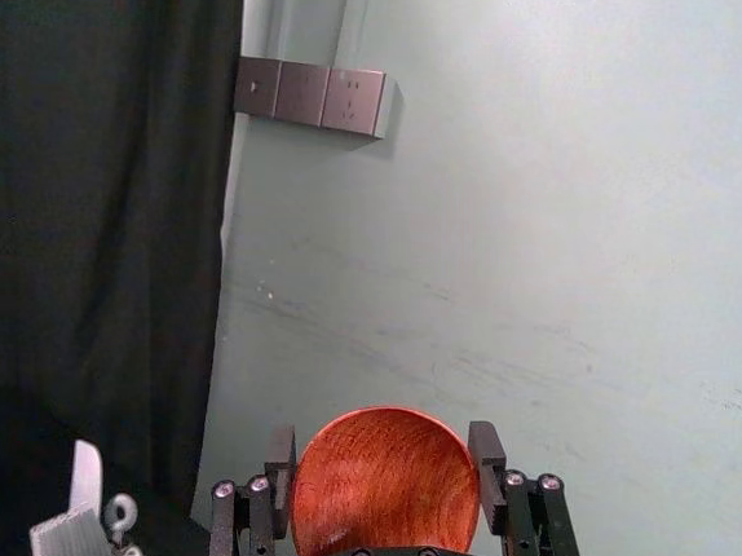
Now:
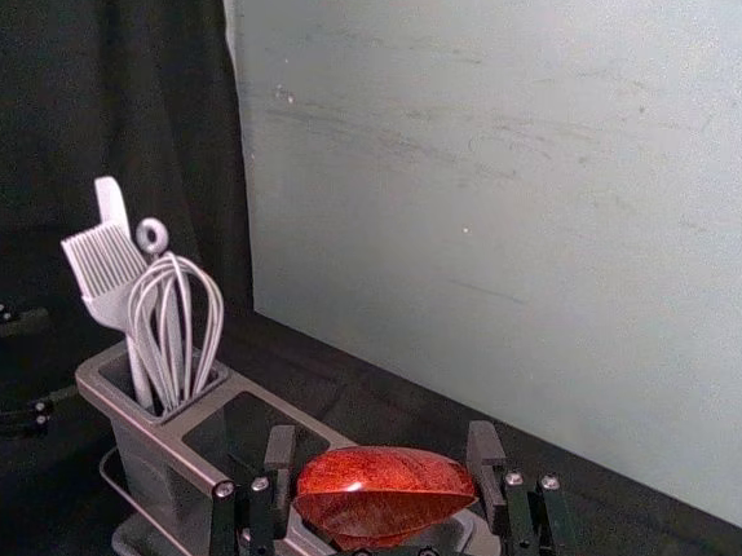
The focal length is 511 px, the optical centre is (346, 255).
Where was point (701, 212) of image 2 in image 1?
[643, 472]
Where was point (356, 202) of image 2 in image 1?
[318, 402]
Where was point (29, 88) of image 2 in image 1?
[23, 259]
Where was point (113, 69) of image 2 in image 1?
[108, 248]
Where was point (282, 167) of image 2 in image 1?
[251, 354]
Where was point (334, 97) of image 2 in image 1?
[311, 302]
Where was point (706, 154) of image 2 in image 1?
[645, 419]
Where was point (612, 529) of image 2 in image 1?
out of view
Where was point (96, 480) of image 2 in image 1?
out of view
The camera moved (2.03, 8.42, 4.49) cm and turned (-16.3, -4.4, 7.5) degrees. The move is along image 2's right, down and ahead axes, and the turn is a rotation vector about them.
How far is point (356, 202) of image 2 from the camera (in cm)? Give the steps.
Match in image 1: (318, 402)
Lens distortion: small
Without the rotation = (318, 402) rotated by (16.3, 4.4, -7.5) degrees = (367, 253)
Shift in y = 253 − 202 = 51 px
Pixels from centre = 253 − 255 = -2 px
Depth = (focal length × move down − pixels from centre × move ahead) ÷ shift = (511 × 8.42 − (-2) × 4.49) ÷ 51 = (4302.62 − (-8.98)) ÷ 51 = 4311.6 ÷ 51 = 84.5 cm
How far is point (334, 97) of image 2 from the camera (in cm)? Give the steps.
Match in image 1: (311, 302)
Lens distortion: small
Without the rotation = (311, 302) rotated by (16.3, 4.4, -7.5) degrees = (347, 157)
Shift in y = 157 − 97 = 60 px
Pixels from centre = 157 − 255 = -98 px
Depth = (focal length × move down − pixels from centre × move ahead) ÷ shift = (511 × 8.42 − (-98) × 4.49) ÷ 60 = (4302.62 − (-440.02)) ÷ 60 = 4742.64 ÷ 60 = 79.0 cm
